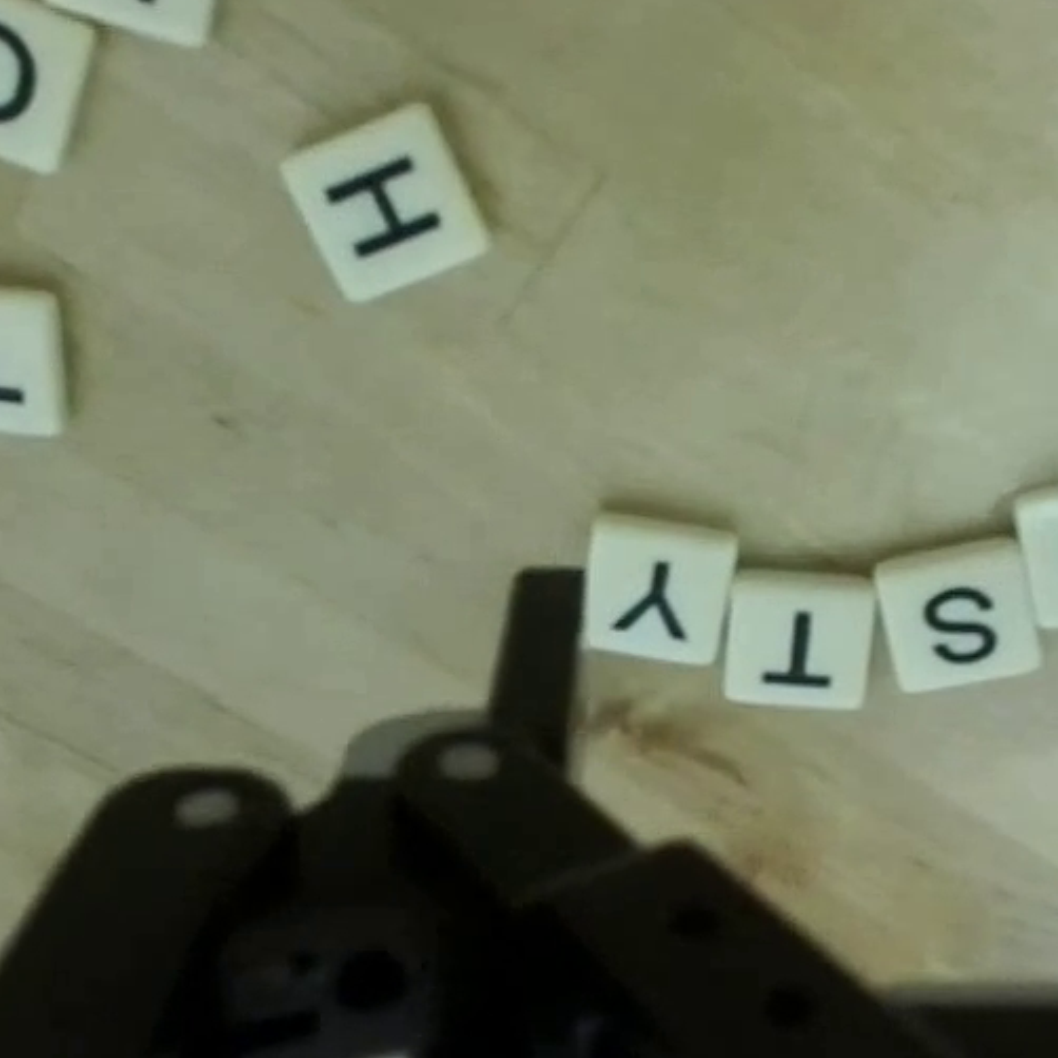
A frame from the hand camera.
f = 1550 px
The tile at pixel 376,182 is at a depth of 179 mm.
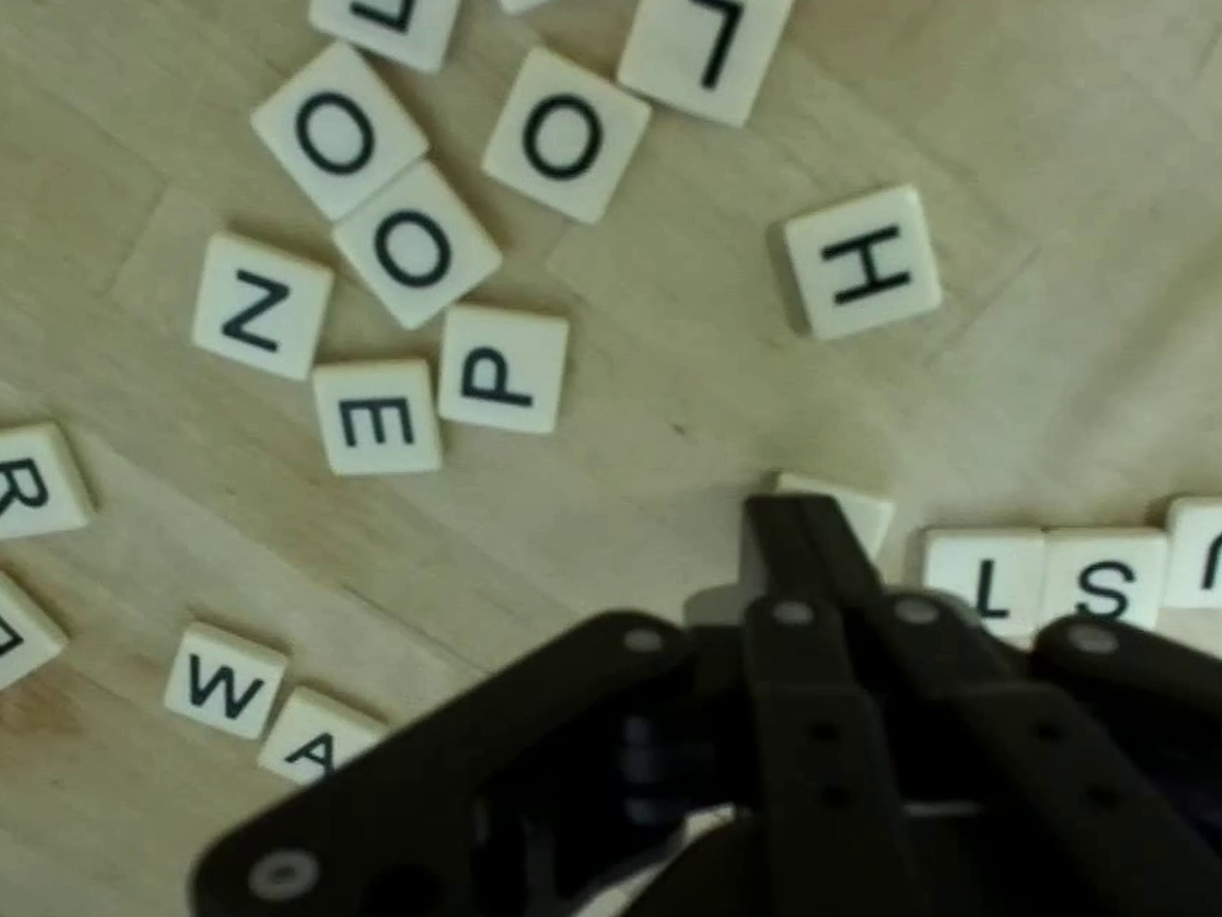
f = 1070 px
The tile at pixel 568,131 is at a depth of 149 mm.
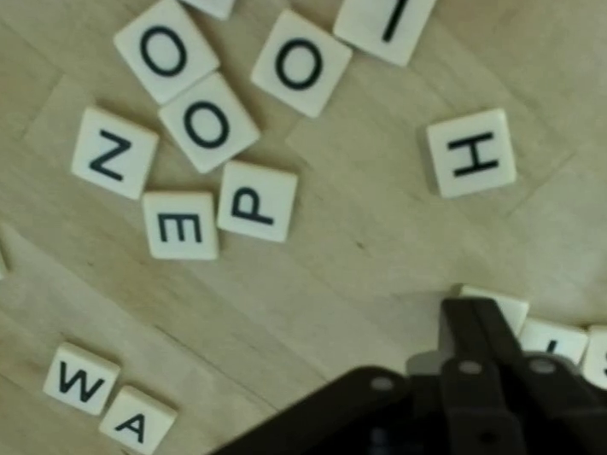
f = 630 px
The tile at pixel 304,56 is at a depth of 146 mm.
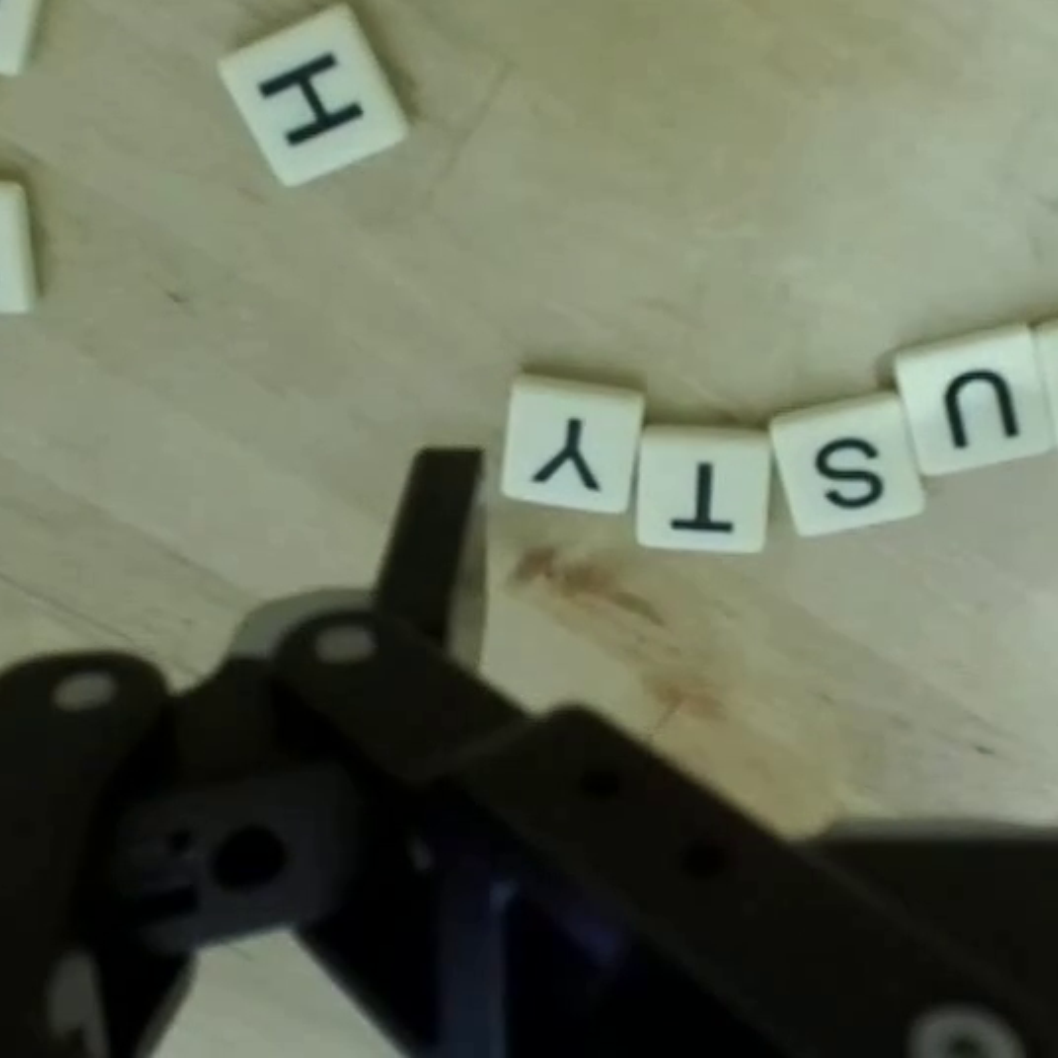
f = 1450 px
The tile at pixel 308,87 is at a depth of 186 mm.
